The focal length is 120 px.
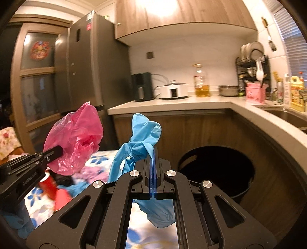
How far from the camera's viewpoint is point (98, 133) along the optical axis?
0.171 m

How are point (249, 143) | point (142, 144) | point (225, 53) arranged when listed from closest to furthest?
point (142, 144) → point (249, 143) → point (225, 53)

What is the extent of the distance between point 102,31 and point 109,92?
63.6 centimetres

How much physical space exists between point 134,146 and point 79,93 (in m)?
1.031

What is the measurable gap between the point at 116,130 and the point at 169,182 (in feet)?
3.381

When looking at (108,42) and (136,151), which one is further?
(108,42)

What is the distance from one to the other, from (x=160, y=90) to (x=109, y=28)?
0.884 meters

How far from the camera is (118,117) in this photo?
99.6 centimetres

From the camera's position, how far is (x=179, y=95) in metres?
1.030

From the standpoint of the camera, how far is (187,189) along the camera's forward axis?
6.4 cm

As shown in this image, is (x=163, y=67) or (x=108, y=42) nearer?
(x=108, y=42)

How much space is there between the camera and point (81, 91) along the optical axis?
0.870 metres

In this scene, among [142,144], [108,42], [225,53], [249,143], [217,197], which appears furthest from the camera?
[225,53]

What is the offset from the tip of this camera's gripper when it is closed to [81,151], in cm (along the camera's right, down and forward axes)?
(-10.8, 0.8, 2.1)

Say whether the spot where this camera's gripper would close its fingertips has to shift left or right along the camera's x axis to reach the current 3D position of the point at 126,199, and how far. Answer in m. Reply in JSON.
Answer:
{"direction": "left", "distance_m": 0.017}

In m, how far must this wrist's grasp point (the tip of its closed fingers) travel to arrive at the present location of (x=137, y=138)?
0.026

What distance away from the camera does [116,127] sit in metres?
1.036

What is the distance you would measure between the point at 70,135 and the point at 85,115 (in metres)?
0.042

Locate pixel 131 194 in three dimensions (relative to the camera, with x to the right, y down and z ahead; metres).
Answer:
(-0.014, 0.050, 0.068)

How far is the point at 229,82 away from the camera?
3.640 ft

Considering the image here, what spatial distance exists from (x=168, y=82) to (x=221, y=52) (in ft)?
2.565

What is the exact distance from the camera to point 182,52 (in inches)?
46.09

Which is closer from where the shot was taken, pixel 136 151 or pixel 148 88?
pixel 136 151

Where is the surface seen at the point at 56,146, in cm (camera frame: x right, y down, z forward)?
(-15.2, 3.9, 13.7)

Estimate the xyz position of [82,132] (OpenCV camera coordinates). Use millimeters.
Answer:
(-107, 17, 155)

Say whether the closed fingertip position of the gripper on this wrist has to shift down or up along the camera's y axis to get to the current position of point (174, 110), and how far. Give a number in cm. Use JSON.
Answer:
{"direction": "up", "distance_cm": 11.7}

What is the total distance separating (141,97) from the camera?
1.162 metres
